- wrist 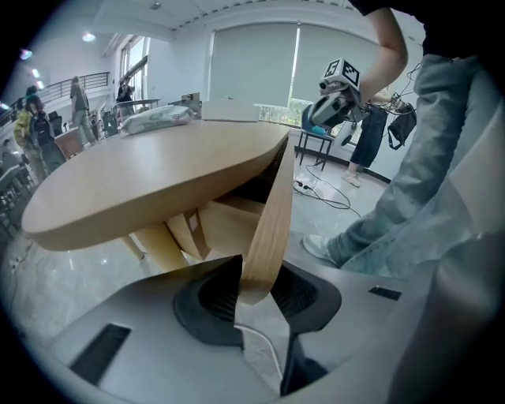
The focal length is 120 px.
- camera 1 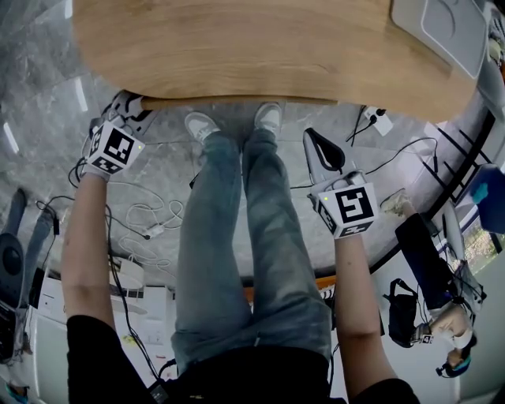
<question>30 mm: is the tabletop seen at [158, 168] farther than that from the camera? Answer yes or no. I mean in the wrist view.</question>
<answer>Yes</answer>
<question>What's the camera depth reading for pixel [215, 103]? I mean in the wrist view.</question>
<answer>420 mm</answer>
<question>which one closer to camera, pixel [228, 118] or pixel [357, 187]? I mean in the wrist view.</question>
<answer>Pixel [228, 118]</answer>
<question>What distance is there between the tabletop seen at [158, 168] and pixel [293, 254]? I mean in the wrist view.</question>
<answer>582 mm</answer>
